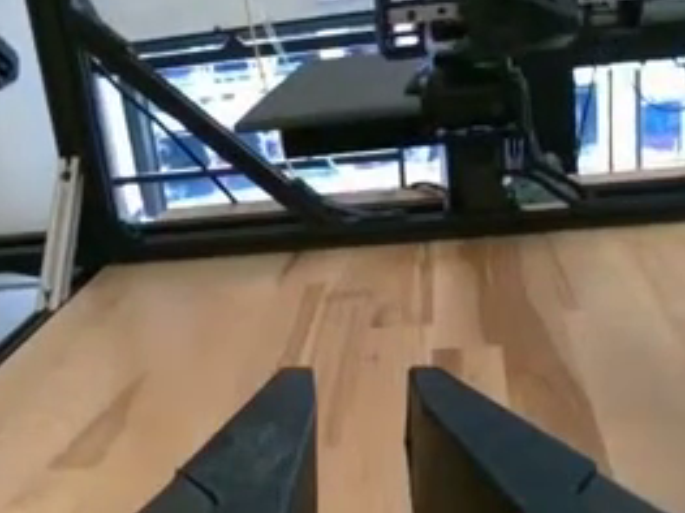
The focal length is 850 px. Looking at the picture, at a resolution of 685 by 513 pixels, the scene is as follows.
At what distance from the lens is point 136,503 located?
426 mm

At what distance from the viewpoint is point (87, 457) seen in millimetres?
473

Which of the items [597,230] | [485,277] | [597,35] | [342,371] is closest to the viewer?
[342,371]

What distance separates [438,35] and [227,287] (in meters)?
0.276

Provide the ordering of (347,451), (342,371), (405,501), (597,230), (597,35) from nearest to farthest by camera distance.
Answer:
(405,501) < (347,451) < (342,371) < (597,35) < (597,230)

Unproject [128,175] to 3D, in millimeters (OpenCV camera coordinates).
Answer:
(-210, -79, 821)

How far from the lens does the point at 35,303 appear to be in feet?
2.342

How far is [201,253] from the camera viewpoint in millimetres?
803

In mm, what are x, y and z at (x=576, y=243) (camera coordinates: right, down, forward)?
(193, -11, 716)

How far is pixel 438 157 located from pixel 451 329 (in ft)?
0.734

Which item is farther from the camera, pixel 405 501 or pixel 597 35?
pixel 597 35

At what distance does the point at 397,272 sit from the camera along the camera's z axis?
70.3 cm

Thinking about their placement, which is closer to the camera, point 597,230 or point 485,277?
point 485,277

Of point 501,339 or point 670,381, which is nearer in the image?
point 670,381

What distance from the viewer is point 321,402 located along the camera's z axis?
1.654 ft

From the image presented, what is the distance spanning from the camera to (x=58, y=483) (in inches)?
17.69

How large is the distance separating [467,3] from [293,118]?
0.613 metres

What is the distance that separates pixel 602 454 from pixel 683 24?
0.760 m

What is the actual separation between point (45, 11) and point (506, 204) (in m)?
0.441

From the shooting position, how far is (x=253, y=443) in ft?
0.268

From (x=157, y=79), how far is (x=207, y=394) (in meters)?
0.343

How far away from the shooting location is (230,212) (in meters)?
0.848

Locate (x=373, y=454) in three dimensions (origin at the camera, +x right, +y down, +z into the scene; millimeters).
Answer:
(16, 104, 447)
